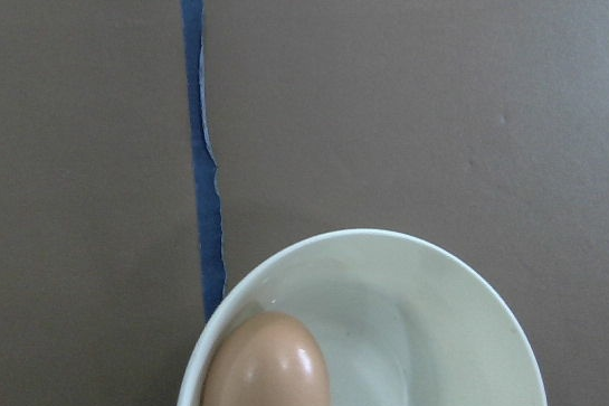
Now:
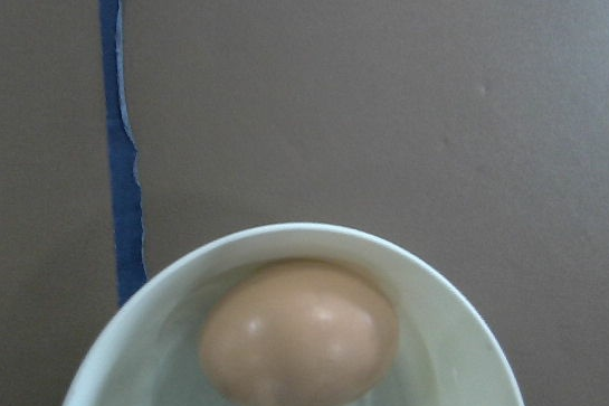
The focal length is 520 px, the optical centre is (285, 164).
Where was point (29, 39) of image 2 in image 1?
[127, 71]
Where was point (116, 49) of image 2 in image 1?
[199, 81]
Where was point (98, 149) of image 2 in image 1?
[185, 164]
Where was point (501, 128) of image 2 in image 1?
[517, 152]
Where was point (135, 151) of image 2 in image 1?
[215, 167]
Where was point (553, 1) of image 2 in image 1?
[562, 44]
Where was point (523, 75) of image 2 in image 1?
[536, 107]
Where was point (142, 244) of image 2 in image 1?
[222, 244]
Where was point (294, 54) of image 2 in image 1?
[345, 87]
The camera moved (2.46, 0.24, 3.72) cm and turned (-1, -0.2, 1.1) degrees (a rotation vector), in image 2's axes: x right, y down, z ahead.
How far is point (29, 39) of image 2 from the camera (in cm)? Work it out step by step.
Match in image 1: (127, 71)
Lens distortion: small
With the camera's turn undone = (127, 71) rotated by (1, 0.2, -1.1) degrees = (127, 65)
Disparity in x = 127 − 29 = 98 px
Pixels from centre = 127 − 285 = -158 px
Depth = (focal length × move right − pixels from centre × move ahead) / disparity = (520 × 2.46 − (-158) × 3.72) / 98 = (1279.2 − (-587.76)) / 98 = 1866.96 / 98 = 19.1 cm
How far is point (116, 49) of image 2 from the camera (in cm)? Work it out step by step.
Match in image 1: (199, 81)
Lens distortion: small
With the camera's turn undone = (199, 81) rotated by (1, 0.2, -1.1) degrees = (199, 73)
Disparity in x = 199 − 116 = 83 px
Pixels from centre = 199 − 285 = -86 px
Depth = (focal length × move right − pixels from centre × move ahead) / disparity = (520 × 2.46 − (-86) × 3.72) / 83 = (1279.2 − (-319.92)) / 83 = 1599.12 / 83 = 19.3 cm
